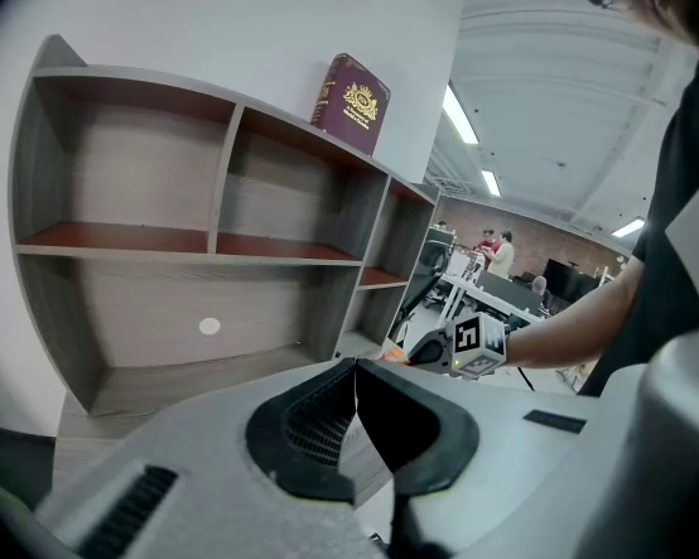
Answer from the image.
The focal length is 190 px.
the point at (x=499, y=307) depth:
1.968m
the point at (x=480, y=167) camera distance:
3.002m
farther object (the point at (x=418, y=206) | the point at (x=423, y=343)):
the point at (x=418, y=206)
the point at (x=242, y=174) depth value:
0.312m
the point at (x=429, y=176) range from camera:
3.974m
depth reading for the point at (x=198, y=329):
0.380m
